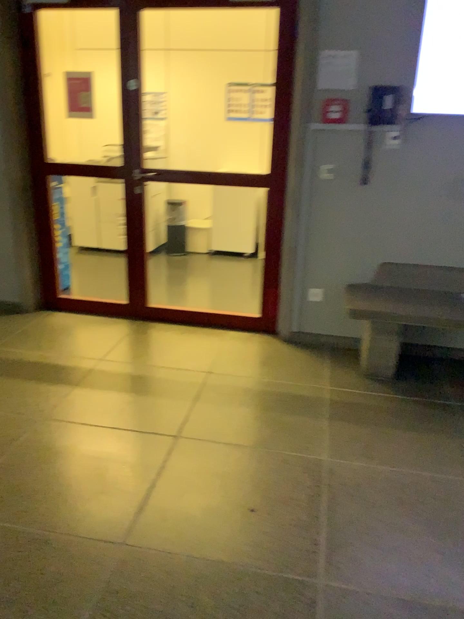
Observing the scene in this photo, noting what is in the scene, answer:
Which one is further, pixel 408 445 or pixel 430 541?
pixel 408 445

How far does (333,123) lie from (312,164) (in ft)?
0.88

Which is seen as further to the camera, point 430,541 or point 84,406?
point 84,406

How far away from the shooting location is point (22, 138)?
3594 mm

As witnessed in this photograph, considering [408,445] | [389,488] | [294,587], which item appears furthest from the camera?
[408,445]

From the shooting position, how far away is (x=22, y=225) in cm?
374

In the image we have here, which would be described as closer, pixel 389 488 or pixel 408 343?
pixel 389 488

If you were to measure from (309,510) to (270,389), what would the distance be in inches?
37.9

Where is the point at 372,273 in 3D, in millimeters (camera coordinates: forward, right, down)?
(3309, 910, -190)

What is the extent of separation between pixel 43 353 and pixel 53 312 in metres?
0.73

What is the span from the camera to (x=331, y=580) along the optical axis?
5.52ft

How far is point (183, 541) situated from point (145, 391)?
109 centimetres

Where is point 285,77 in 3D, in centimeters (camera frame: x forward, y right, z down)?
(317, 33, -139)

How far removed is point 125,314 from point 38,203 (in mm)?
1010

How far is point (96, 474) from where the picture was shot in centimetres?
214

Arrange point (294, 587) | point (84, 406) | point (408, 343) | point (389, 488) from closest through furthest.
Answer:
1. point (294, 587)
2. point (389, 488)
3. point (84, 406)
4. point (408, 343)

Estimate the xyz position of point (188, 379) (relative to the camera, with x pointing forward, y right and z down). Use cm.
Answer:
(296, -25, 44)

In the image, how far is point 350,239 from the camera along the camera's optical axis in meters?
3.28

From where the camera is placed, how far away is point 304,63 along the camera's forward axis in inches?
120

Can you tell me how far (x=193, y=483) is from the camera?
83.2 inches

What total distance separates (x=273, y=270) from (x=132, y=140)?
130 centimetres

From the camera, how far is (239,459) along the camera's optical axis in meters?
2.28

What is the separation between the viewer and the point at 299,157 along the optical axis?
3.19m
